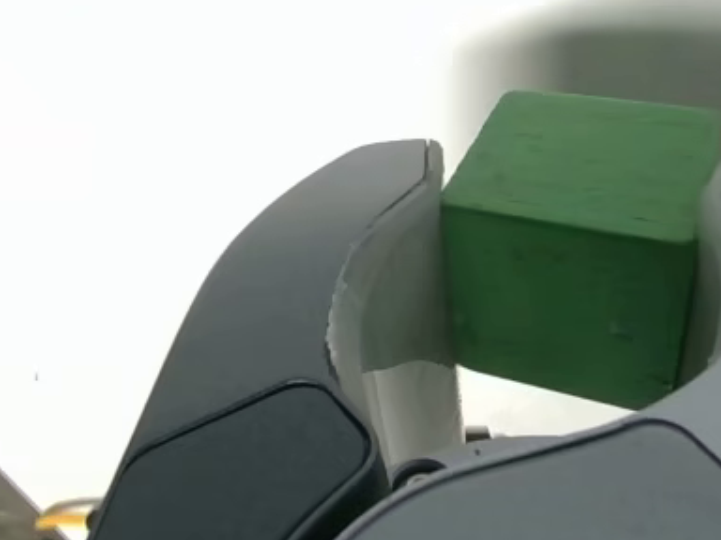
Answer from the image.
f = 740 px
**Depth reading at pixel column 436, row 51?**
19.6 cm

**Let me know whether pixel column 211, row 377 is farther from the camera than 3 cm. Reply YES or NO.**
YES

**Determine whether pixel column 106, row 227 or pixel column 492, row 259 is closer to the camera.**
Pixel column 492, row 259

